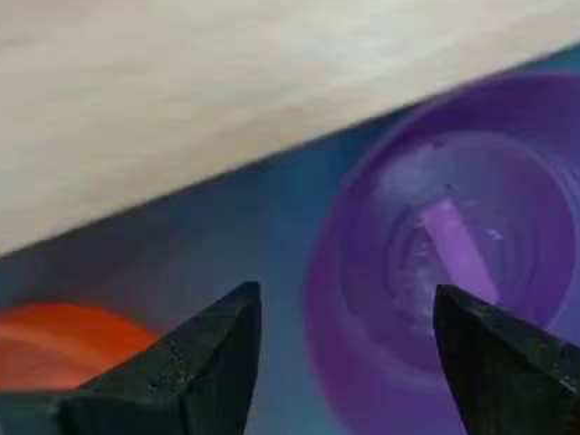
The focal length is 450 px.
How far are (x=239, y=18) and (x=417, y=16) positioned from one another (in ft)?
0.128

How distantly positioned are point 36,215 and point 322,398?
109 mm

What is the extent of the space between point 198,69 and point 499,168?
4.20 inches

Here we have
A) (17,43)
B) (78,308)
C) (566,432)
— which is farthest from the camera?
(78,308)

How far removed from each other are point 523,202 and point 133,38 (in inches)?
5.16

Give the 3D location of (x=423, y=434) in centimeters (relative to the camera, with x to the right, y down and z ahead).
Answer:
(4.8, 7.7, 15.6)

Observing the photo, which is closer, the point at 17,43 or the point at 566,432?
the point at 566,432

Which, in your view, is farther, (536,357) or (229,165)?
(229,165)

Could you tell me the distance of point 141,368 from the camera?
0.065 metres

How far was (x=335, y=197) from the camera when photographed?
0.148 meters

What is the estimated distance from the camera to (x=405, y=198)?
0.151 m

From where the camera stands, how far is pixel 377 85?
100 mm

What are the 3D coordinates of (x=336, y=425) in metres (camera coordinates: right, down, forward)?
(0.017, 0.074, 0.157)

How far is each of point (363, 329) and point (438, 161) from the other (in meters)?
0.064

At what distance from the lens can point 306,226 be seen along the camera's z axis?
5.89 inches

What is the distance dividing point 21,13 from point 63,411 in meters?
0.091

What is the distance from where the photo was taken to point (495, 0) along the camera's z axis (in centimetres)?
9.9

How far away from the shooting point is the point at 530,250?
154mm

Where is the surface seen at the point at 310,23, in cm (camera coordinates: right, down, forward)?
(0.4, -4.2, 9.8)

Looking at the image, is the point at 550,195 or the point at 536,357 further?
the point at 550,195

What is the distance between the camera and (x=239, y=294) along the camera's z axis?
0.097m

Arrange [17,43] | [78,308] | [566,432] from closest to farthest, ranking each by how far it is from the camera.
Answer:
1. [566,432]
2. [17,43]
3. [78,308]

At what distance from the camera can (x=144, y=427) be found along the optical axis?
0.048m
